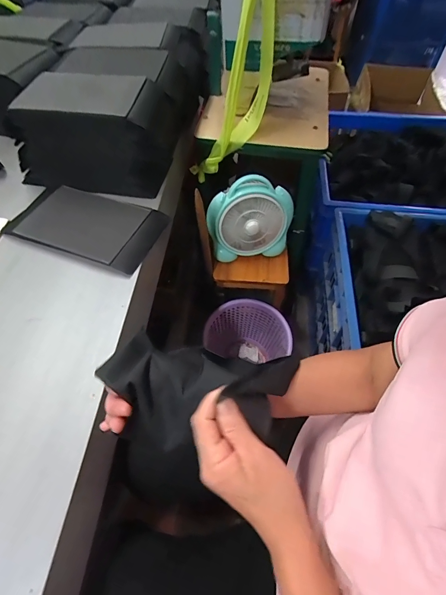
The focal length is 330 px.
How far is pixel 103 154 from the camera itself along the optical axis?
2.143ft

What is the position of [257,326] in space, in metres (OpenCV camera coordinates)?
(0.123, 0.103, 1.185)

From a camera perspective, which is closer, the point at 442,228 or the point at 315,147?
the point at 315,147

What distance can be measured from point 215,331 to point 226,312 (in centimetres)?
7.8

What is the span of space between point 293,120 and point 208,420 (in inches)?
33.58

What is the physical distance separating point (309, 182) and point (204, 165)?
468 mm

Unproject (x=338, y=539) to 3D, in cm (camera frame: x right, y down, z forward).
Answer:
(10.3, 21.5, 29.3)

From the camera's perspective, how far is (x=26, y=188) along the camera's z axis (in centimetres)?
73.3

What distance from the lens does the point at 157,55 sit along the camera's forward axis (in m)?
0.749

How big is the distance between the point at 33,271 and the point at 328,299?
0.857 m

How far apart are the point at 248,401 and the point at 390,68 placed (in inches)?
75.49

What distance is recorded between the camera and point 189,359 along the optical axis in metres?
0.368

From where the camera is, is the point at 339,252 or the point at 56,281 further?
the point at 339,252

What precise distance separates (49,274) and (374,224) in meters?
0.863

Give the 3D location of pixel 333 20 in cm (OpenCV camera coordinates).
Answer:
(74.5, -186.3, 221.5)

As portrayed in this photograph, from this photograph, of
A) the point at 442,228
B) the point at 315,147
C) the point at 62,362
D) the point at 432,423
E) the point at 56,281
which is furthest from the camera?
the point at 442,228

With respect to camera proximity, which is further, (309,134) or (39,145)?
(309,134)

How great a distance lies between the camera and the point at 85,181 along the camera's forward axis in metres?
0.720

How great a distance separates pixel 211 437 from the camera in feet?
0.947

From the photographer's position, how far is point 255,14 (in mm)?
690

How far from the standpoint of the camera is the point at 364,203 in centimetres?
104.9

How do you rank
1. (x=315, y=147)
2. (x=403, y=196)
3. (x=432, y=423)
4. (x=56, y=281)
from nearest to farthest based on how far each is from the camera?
1. (x=432, y=423)
2. (x=56, y=281)
3. (x=315, y=147)
4. (x=403, y=196)

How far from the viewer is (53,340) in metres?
0.512
